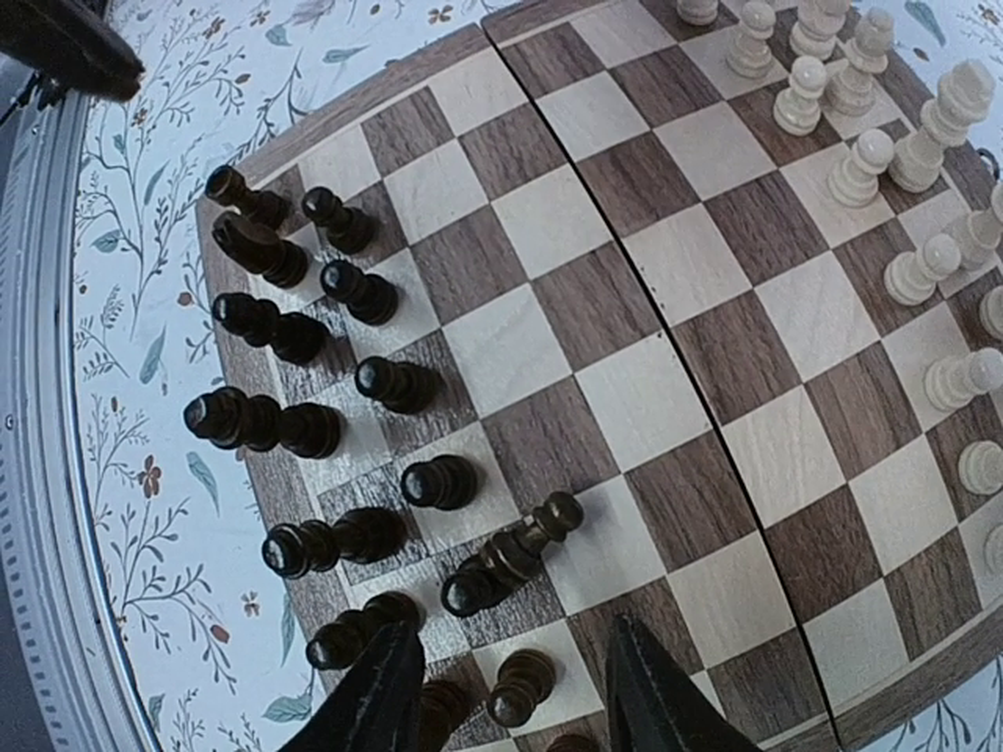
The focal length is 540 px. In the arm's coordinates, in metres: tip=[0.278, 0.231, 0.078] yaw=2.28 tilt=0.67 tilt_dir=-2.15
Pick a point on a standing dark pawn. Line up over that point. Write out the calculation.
Standing dark pawn: at (522, 685)
Spot straight below the gripper: (547, 594)
Error right in the image ~ -0.004 m
Error up in the image ~ -0.020 m
Image right, in the arm's axes = (cos(yaw), sin(yaw)) = (cos(2.28), sin(2.28)) = (-0.651, 0.759)
Image up, in the arm's axes = (-sin(yaw), cos(yaw)) = (-0.759, -0.651)
Move = error right * image right + error up * image up = -0.004 * (-0.651, 0.759) + (-0.020) * (-0.759, -0.651) = (0.018, 0.010) m
Target = tip + move = (0.278, 0.231) + (0.018, 0.010) = (0.296, 0.241) m
Distance to move = sqrt(0.018**2 + 0.010**2) = 0.021 m
Lined up already (within 0.02 m)? 0.021 >= 0.02, so no
